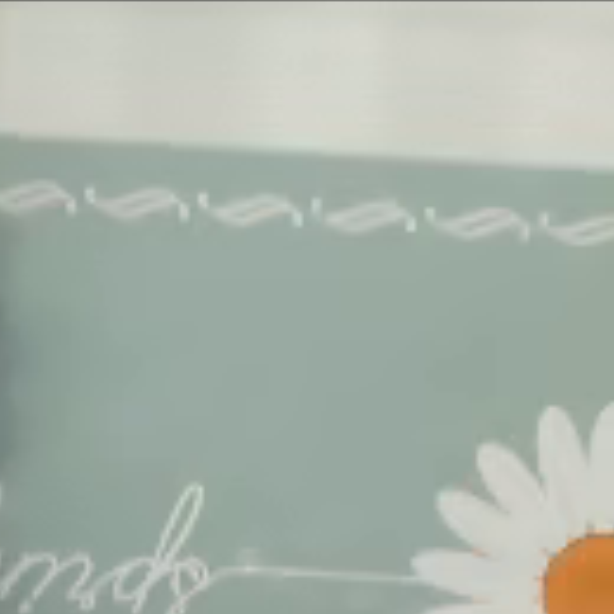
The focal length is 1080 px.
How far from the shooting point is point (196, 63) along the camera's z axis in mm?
349

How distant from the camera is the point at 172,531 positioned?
340mm

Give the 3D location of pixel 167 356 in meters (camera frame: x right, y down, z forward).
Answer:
(-0.044, 0.015, 0.343)

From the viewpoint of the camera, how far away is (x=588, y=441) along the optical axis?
356 mm

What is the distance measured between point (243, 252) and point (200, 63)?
6.0cm

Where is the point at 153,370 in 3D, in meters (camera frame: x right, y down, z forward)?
(-0.049, 0.020, 0.342)

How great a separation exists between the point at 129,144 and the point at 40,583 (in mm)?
143

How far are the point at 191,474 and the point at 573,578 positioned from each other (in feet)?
0.419

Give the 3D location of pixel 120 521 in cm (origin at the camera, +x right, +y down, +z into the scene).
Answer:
(-5.9, 6.8, 33.9)

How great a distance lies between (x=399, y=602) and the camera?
347 millimetres

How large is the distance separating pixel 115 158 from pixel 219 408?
8.5 centimetres

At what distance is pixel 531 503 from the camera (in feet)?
1.158

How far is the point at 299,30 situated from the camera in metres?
0.353

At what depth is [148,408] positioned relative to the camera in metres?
0.342

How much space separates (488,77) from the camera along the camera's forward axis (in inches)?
14.11

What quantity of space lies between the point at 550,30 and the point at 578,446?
0.129 meters

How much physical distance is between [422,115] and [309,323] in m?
0.073

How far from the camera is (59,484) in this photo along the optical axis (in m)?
0.337
